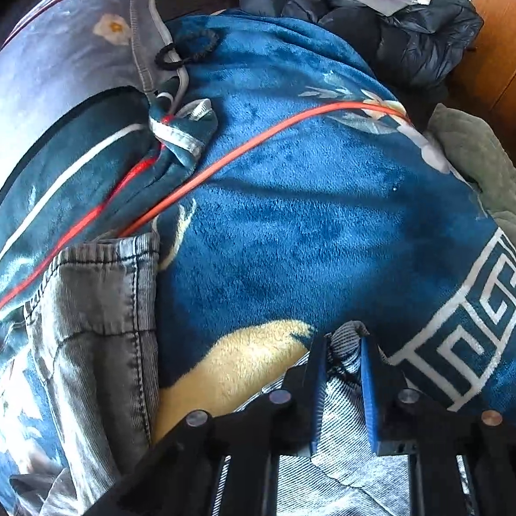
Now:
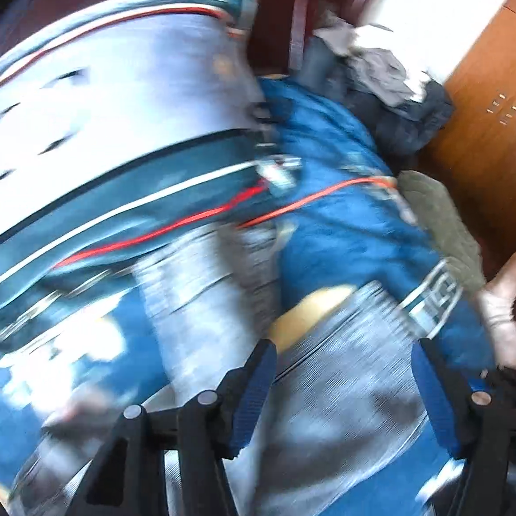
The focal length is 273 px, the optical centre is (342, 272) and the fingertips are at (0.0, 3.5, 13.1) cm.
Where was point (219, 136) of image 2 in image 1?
[75, 111]
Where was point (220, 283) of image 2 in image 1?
[61, 350]
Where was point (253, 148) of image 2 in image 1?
[140, 106]
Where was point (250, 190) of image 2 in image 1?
[135, 169]
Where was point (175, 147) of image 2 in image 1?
[31, 152]
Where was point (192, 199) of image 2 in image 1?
[59, 211]
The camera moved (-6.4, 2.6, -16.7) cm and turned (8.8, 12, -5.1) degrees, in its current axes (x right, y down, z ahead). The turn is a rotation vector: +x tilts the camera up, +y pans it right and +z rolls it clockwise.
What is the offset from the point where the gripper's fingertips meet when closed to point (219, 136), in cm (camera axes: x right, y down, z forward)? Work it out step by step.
Match in image 1: (75, 111)
Lens distortion: too large to triangulate
Depth ≈ 23.4 cm
Right of the camera ≈ -12.6 cm
Down from the camera ≈ -13.9 cm
Offset = (right, down, depth) − fingertips = (-12.6, -13.9, 23.4) − (0.0, 3.5, 13.1) = (-12.6, -17.4, 10.3) cm
Between the fingers? no
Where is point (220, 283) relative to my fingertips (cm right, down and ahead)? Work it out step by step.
Match in image 1: (61, 350)
Lens distortion: too large to triangulate
Depth ≈ 22.2 cm
Right of the camera ≈ -10.6 cm
Down from the camera ≈ 1.0 cm
Offset = (right, down, depth) − fingertips = (-10.6, 1.0, 22.2) − (0.0, 3.5, 13.1) = (-10.6, -2.5, 9.1) cm
Between the fingers? no
